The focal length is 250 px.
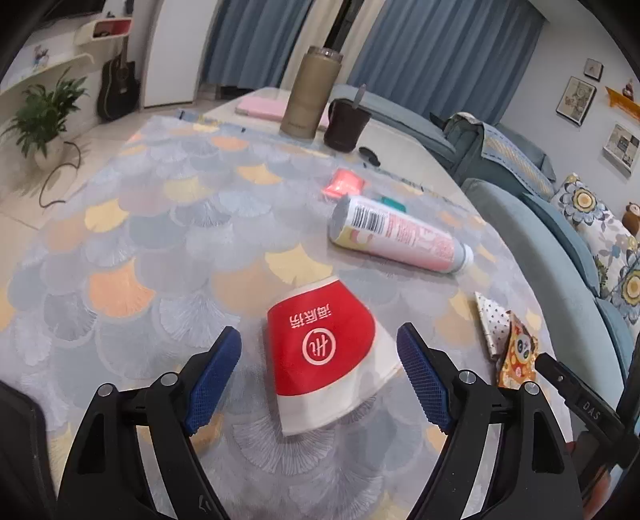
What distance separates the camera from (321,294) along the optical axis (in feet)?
0.440

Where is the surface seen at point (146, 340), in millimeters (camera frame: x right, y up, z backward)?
(-108, -46, -119)

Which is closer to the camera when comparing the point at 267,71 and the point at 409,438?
the point at 409,438

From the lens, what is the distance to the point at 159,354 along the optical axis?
0.386 ft

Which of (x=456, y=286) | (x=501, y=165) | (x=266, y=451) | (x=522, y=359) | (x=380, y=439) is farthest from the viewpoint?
(x=501, y=165)

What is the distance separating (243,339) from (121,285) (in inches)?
3.95

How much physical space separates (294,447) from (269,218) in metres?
0.195

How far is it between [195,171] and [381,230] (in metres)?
0.219

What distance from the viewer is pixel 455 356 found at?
0.632 feet

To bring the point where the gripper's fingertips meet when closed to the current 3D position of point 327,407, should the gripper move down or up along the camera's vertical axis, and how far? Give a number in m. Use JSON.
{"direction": "down", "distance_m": 0.039}

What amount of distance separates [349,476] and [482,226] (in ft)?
1.719

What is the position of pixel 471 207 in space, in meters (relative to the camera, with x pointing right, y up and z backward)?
(0.385, 0.146, -0.531)

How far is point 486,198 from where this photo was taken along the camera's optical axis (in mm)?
851

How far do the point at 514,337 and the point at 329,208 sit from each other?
0.259m

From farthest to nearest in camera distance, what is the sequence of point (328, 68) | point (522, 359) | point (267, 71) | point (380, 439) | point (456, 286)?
1. point (267, 71)
2. point (328, 68)
3. point (456, 286)
4. point (522, 359)
5. point (380, 439)

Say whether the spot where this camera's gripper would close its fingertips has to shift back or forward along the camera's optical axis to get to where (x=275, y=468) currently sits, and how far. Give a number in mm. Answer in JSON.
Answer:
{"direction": "back", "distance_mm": 32}

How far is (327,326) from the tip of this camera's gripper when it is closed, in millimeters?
4

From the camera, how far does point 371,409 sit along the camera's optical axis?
140 millimetres

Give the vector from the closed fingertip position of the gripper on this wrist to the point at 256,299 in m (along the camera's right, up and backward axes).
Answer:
(-0.045, 0.011, -0.039)

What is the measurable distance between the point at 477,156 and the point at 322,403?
1243mm

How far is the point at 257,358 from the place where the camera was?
5.58 inches

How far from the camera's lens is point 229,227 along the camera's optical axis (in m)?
0.207

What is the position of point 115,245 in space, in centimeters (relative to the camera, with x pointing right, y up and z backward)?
(-16.8, 1.6, -15.0)

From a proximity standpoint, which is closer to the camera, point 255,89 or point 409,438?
point 409,438

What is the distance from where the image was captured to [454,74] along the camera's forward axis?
4.727 ft

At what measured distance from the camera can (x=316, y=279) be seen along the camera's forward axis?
0.661 feet

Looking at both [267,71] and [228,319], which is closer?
[228,319]
